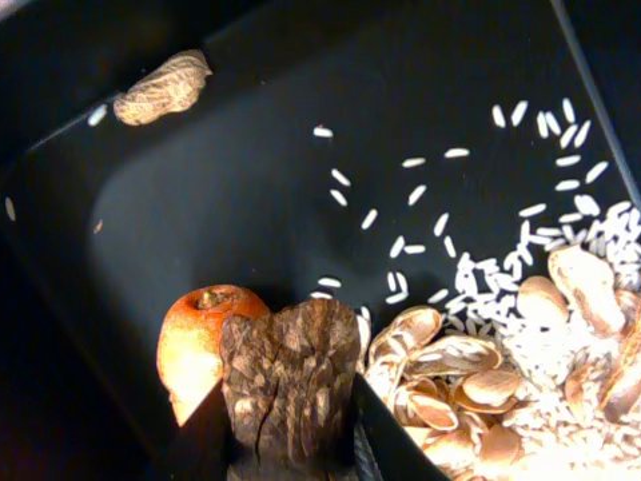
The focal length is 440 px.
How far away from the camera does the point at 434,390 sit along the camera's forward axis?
0.440ft

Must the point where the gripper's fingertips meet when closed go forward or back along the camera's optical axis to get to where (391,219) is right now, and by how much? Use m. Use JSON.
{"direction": "forward", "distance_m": 0.035}

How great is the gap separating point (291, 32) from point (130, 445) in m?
0.134

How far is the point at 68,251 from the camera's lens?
12.9 cm

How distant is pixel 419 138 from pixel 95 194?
9.7cm

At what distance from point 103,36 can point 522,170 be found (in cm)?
11.6

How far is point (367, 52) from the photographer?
12.2 centimetres

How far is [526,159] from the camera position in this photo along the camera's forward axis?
128 millimetres

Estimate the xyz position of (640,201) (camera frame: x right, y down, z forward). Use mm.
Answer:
(93, -12, 131)

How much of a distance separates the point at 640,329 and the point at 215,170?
135 mm

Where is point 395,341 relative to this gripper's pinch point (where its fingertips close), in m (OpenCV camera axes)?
(0.029, -0.003, 0.039)

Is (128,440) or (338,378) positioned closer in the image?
(338,378)

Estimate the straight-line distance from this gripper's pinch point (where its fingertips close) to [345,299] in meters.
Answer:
0.045

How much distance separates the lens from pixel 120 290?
0.132 meters

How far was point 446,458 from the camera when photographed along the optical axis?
0.442ft

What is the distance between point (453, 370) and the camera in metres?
0.134

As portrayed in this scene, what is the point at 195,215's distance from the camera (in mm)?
129

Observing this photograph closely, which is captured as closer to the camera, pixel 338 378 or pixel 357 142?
pixel 338 378

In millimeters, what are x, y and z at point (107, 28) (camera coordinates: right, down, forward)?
(-49, -48, 96)

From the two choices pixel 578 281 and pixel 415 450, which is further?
pixel 578 281

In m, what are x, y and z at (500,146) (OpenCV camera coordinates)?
(0.051, -0.027, 0.127)

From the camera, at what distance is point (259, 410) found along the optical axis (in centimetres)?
7.4

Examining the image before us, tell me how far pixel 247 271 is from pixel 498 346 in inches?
3.15

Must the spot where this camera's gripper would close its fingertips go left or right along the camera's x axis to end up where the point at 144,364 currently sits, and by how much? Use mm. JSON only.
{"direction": "left", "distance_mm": 50}

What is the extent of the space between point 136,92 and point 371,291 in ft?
0.297
